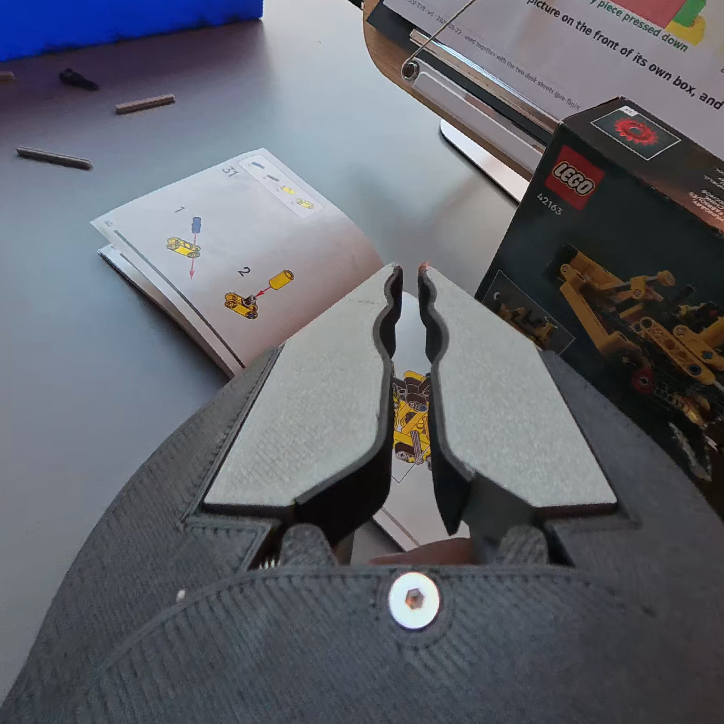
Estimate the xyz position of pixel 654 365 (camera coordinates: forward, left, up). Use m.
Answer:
(0.168, -0.126, -0.001)

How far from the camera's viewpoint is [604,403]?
7.9 centimetres

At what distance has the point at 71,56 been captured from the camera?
319 mm

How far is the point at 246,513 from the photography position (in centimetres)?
6.9

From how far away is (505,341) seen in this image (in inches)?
3.76

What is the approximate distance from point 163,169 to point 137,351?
134 millimetres

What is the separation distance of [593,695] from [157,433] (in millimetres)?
189

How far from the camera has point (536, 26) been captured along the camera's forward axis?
0.204 m

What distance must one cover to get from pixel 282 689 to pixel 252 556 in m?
0.018

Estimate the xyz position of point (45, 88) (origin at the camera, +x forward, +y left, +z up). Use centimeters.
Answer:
(29.9, 21.5, 19.1)

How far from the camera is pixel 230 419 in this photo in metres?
0.084

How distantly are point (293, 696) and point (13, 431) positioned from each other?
197 millimetres

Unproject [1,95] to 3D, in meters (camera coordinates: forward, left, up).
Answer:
(0.291, 0.235, 0.179)

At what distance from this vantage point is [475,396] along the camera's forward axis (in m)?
0.083

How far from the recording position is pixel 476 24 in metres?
0.221

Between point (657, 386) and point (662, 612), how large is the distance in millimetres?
153

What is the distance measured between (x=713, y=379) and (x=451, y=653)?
0.163 metres

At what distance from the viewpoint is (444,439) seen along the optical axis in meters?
0.076
